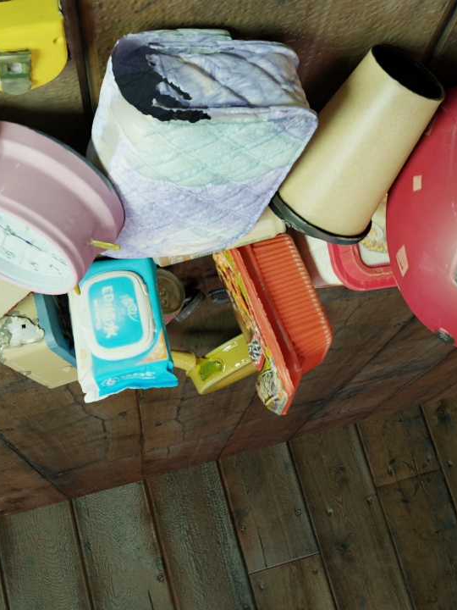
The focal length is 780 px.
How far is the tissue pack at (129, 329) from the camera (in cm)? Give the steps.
Edge pixels: (104, 260), (128, 389)
Actual size across the line of sight: about 12.6 cm
Size in the image = sqrt((128 - 104)^2 + (389 - 260)^2) = 131 px
Depth = focal length * actual size / size in the image = 780 * 12.6 / 131 = 75.0 cm
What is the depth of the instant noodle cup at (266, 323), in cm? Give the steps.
Edge pixels: (230, 248), (285, 414)
Actual size across the line of sight: about 17.1 cm
Size in the image = sqrt((285 - 230)^2 + (414 - 248)^2) = 175 px
Depth = focal length * actual size / size in the image = 780 * 17.1 / 175 = 76.2 cm
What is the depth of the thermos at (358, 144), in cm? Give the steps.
Edge pixels: (409, 56), (307, 235)
Actual size across the line of sight: about 15.2 cm
Size in the image = sqrt((409 - 307)^2 + (235 - 56)^2) = 206 px
Depth = focal length * actual size / size in the image = 780 * 15.2 / 206 = 57.6 cm
